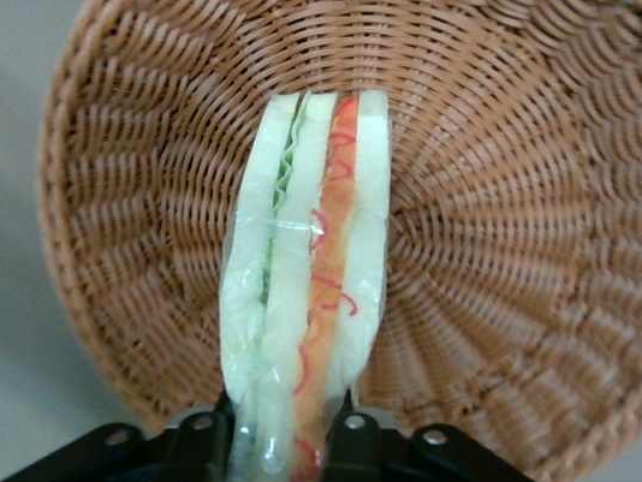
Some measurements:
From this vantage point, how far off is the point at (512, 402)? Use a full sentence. The point at (512, 402) appears at a camera distance of 23.4 cm.
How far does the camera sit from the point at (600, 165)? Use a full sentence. The distance from the camera to the point at (600, 165) is 20.8 cm.
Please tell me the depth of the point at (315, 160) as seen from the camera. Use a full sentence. The point at (315, 160) appears at a camera distance of 15.4 cm.
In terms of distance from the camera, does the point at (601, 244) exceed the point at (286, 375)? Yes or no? Yes.
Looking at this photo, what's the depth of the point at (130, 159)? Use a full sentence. The photo places the point at (130, 159) at a depth of 23.0 cm.
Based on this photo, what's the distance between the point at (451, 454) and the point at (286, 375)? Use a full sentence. The Euclidean distance from the point at (451, 454) to the point at (286, 375) measures 4.7 cm.
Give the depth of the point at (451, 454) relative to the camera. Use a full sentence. The point at (451, 454) lies at roughly 10.2 cm from the camera.
